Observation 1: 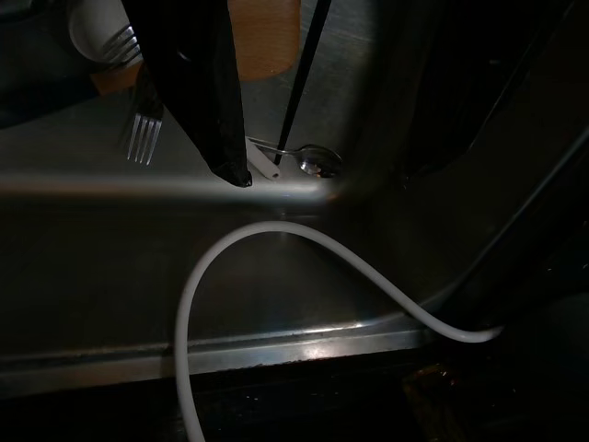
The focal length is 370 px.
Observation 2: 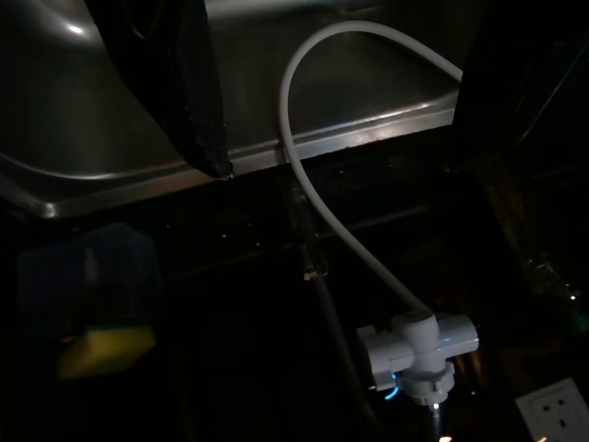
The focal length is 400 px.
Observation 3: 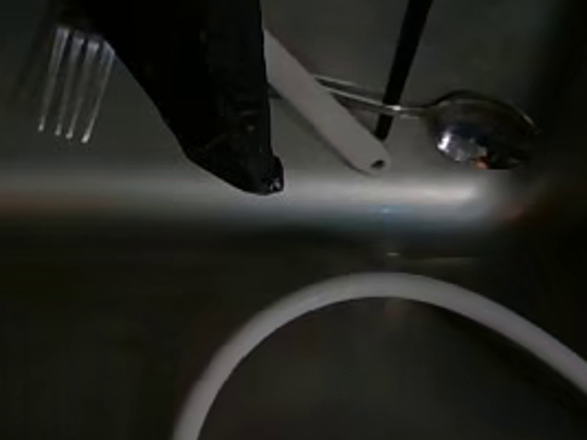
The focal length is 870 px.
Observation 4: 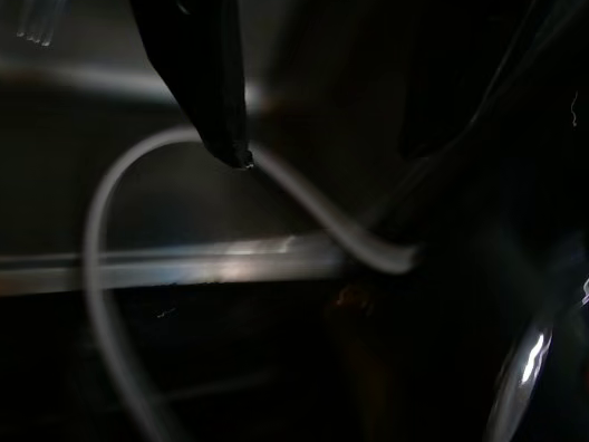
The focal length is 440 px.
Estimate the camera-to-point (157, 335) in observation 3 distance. 38.5 centimetres
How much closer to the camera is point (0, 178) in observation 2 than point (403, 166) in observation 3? 9.6 centimetres
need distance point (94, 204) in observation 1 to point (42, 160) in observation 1 6.0 centimetres
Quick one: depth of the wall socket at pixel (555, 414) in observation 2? 48.0 centimetres
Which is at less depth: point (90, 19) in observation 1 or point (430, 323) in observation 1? Point (90, 19) in observation 1
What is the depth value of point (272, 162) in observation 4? 43.8 centimetres
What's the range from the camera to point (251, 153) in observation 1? 40.5 centimetres
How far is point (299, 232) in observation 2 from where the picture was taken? 45.1 centimetres
